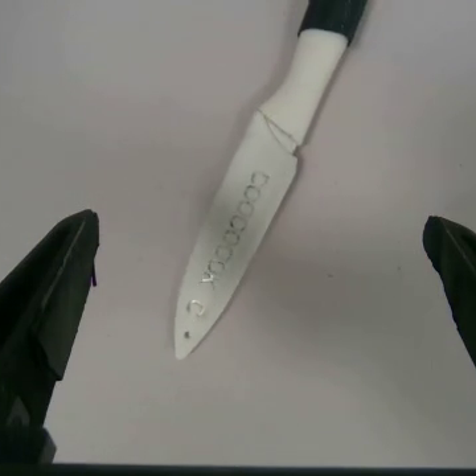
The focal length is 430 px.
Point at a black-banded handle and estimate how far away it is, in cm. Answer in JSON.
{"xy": [311, 77], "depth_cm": 18.9}
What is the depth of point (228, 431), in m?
0.196
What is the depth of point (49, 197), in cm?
19.9
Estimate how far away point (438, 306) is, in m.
0.191
